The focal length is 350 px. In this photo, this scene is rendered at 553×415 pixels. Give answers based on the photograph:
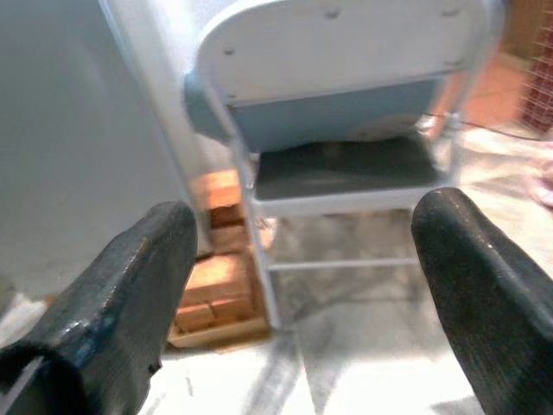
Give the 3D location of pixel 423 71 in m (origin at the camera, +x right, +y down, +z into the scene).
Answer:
(0.205, -0.184, 0.476)

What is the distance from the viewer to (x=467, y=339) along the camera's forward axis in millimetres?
75

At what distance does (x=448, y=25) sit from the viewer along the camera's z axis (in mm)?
411

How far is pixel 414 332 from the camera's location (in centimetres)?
83.4

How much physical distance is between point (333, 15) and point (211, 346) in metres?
0.795

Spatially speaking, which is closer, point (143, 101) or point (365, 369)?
point (143, 101)

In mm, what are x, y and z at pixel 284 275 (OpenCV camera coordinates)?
(27, 209, 1020)

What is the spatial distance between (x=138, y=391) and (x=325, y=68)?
18.63 inches

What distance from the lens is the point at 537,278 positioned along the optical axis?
2.45 inches

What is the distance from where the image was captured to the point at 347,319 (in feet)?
2.910

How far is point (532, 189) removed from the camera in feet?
3.567

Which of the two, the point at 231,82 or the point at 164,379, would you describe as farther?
the point at 164,379

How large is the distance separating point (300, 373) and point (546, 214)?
0.847m

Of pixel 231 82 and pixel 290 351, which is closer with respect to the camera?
pixel 231 82

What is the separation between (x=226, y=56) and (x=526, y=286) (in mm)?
480

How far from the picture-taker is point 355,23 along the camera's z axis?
41.0 cm

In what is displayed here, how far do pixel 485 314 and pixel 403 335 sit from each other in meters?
0.864

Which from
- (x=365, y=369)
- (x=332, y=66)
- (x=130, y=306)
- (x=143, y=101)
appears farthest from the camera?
(x=365, y=369)

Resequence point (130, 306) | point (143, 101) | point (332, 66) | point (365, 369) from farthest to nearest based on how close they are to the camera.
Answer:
1. point (365, 369)
2. point (143, 101)
3. point (332, 66)
4. point (130, 306)

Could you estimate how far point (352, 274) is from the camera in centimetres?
97.8

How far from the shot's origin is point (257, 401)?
784 mm

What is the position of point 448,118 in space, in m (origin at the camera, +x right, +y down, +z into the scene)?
(0.323, -0.161, 0.644)

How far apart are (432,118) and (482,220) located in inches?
25.84
